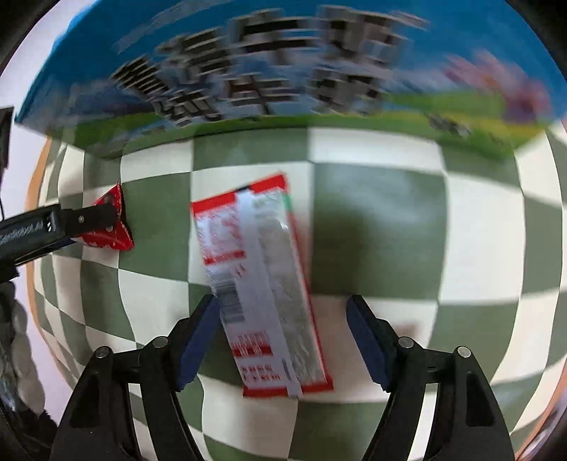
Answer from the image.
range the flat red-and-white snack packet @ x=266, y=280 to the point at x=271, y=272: 0.004 m
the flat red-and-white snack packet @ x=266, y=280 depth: 0.100 m
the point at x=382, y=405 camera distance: 0.093 m
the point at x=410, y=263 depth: 0.092 m
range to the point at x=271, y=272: 0.100 m
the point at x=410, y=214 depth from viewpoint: 0.094 m
